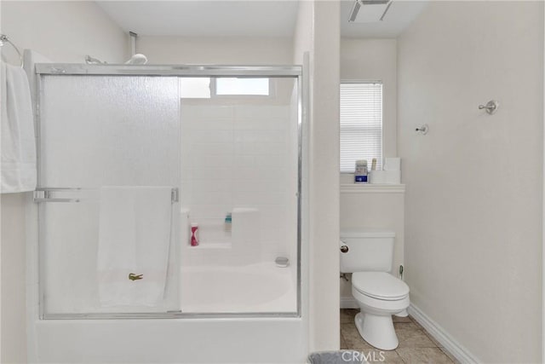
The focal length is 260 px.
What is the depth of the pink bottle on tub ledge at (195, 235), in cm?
234.8
